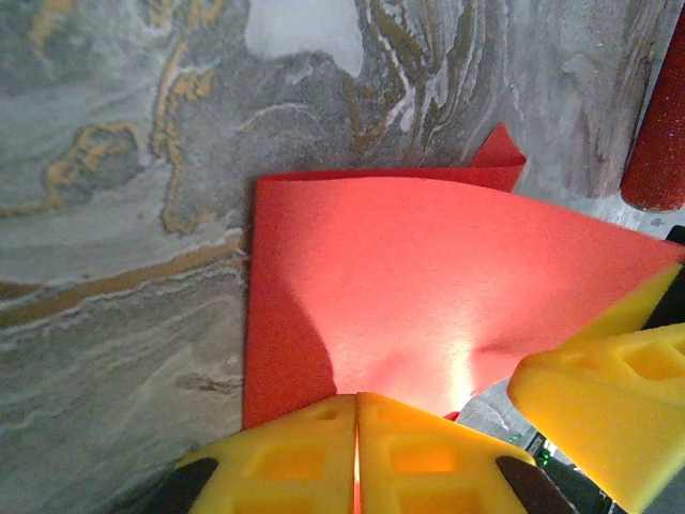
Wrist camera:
| depth at the spot at pixel x=363, y=82 (cm) | 6.6 |
| depth reading for the spot at pixel x=653, y=300 (cm) | 13.4 |
| deeper object, the spot at pixel x=656, y=290 vs the spot at pixel x=668, y=438 | spot at pixel x=656, y=290 |
| the spot at pixel x=326, y=361 depth from viewpoint (cm) | 8.3 |
